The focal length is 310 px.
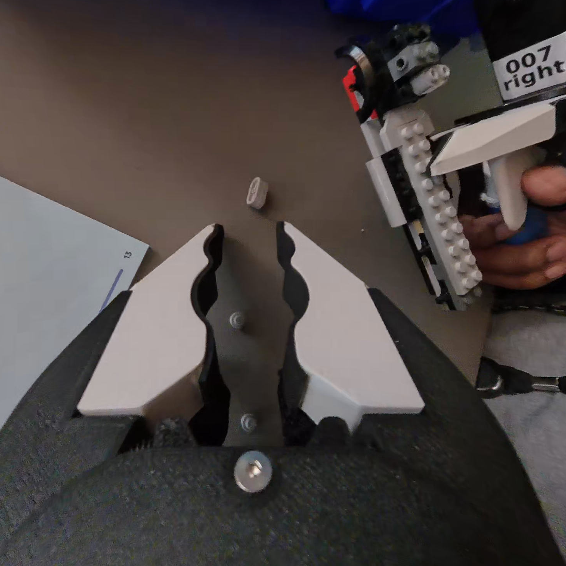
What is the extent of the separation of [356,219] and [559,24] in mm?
163

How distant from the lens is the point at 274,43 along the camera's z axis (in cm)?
18.0

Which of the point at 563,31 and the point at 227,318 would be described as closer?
the point at 227,318

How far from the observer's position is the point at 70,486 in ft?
0.16

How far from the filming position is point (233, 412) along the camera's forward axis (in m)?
0.15

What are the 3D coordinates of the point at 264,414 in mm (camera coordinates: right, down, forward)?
(-11, 65, 162)

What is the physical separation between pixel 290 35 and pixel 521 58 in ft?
0.51

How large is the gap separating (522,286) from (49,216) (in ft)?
0.92

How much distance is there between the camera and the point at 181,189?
143 millimetres

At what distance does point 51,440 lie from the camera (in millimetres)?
56

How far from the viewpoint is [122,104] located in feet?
0.42

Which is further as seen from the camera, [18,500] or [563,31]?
[563,31]

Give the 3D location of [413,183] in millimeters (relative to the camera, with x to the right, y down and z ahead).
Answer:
(57, -45, 141)

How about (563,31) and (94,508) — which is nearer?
(94,508)

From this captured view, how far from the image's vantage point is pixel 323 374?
73 mm

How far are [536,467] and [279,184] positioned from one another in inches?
9.67

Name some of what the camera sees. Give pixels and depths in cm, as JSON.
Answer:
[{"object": "dark brown table", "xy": [122, 70], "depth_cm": 12.9}]

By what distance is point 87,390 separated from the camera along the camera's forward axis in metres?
0.07
